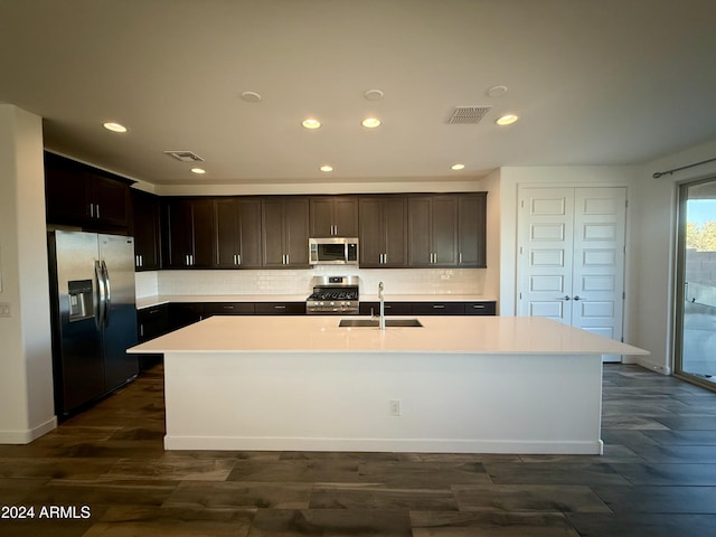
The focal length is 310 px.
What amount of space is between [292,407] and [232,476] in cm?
57

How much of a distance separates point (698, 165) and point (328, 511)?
5.07 meters

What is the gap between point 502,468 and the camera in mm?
2195

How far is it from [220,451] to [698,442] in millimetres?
3857

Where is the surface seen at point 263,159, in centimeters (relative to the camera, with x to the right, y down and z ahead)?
(-116, -133, 376)

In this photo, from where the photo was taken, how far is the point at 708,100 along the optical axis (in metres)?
2.40

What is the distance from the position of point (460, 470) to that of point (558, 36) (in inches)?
109

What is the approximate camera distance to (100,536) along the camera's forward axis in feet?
5.49

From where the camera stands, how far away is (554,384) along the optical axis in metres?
2.34

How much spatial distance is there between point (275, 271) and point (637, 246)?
17.4ft

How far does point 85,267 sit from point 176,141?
1.54 m

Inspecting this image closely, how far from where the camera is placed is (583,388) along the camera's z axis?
2340 mm

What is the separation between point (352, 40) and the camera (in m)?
1.71

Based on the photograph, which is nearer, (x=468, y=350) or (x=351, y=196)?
(x=468, y=350)

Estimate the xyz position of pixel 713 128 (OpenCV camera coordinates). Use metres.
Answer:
(3.40, -1.34, 2.94)

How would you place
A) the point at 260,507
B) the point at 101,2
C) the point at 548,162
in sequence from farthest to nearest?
the point at 548,162
the point at 260,507
the point at 101,2

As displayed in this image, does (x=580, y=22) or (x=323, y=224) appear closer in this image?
(x=580, y=22)

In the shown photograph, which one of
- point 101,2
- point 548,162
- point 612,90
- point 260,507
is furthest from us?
point 548,162

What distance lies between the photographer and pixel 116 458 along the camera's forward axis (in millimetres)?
2332

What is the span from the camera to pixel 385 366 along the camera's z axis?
2.39 m

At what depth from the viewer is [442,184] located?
499 cm

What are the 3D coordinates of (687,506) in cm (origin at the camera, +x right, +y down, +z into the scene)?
(200, 144, 187)

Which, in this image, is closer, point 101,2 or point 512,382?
point 101,2
